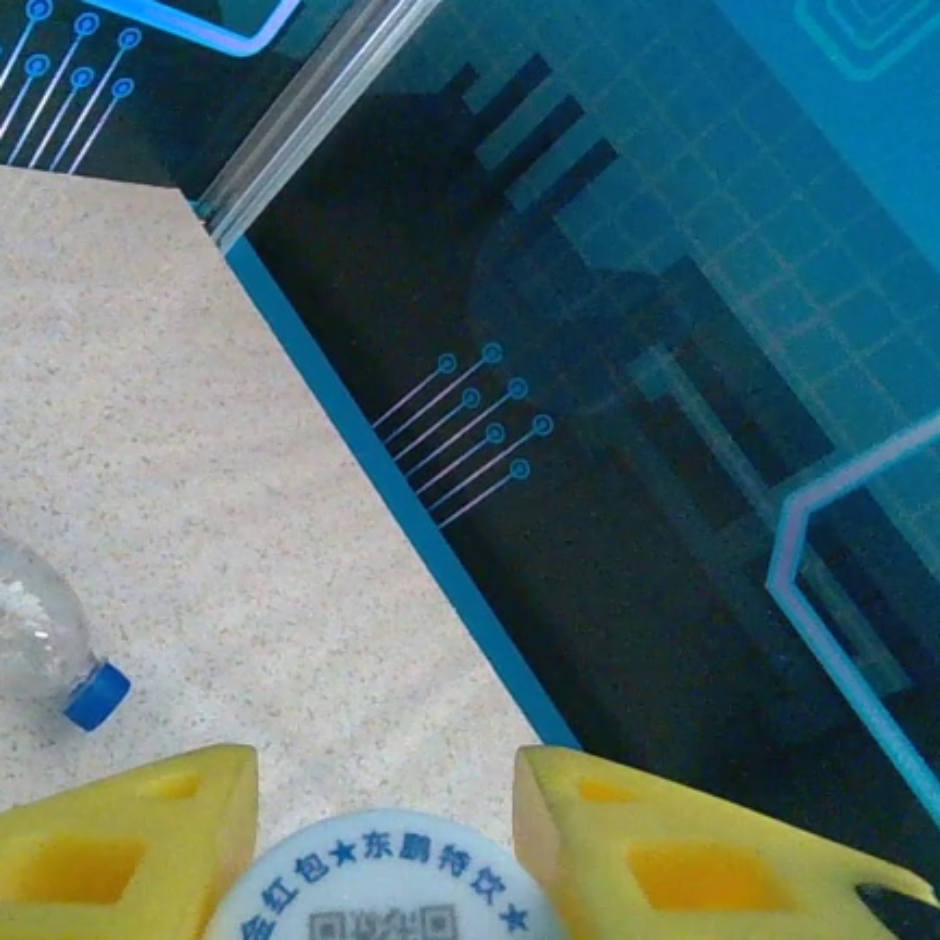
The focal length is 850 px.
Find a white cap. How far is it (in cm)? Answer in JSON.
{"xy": [380, 902], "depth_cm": 6.7}
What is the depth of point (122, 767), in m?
0.42
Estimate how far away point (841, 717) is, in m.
0.61
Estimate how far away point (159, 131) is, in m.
0.68
